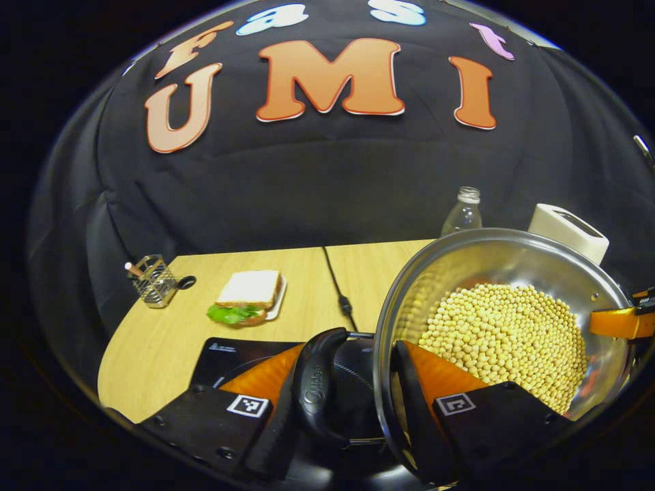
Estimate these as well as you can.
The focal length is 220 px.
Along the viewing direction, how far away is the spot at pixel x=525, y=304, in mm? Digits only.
162

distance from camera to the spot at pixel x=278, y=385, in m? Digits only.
0.082

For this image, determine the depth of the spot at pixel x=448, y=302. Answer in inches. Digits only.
7.6

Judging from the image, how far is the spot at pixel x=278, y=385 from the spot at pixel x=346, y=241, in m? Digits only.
0.565

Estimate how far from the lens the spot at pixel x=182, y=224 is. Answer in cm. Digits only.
58.5

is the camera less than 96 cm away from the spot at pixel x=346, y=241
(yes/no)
Yes

